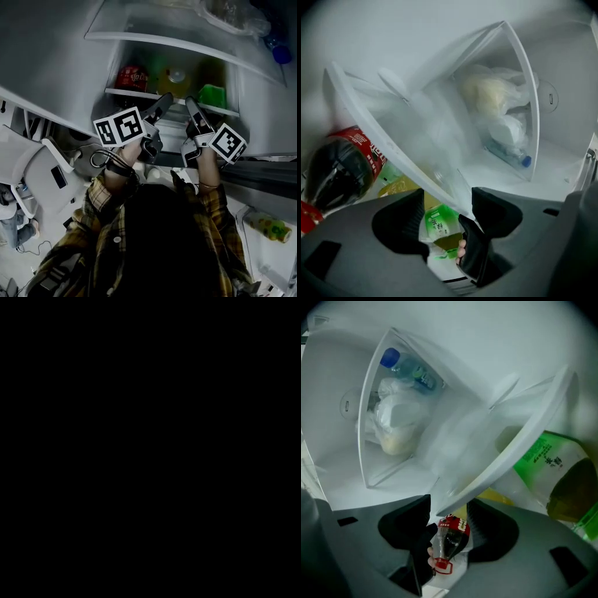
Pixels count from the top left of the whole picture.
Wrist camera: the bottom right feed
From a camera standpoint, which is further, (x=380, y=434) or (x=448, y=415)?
(x=448, y=415)

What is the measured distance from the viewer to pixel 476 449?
0.352m

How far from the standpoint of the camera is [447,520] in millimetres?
214

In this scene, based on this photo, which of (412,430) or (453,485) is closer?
(412,430)

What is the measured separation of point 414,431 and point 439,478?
0.265 metres

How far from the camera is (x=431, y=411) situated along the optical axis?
355mm

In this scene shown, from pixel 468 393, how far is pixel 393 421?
0.261 metres

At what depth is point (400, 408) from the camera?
0.199 metres

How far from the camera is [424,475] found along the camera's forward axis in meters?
0.421

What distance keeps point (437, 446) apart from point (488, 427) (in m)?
0.238

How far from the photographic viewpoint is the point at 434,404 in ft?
1.124

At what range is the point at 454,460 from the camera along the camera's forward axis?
1.320 feet

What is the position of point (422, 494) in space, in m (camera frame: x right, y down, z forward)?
(-0.111, 0.186, 0.330)

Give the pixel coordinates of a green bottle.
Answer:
(557, 475)

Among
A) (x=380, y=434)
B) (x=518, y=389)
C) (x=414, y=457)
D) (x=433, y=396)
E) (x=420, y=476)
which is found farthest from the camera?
(x=414, y=457)

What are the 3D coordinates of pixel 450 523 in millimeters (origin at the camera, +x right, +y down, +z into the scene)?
(4, 208, 200)

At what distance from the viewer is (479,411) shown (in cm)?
30.8

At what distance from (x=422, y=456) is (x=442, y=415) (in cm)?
23.4
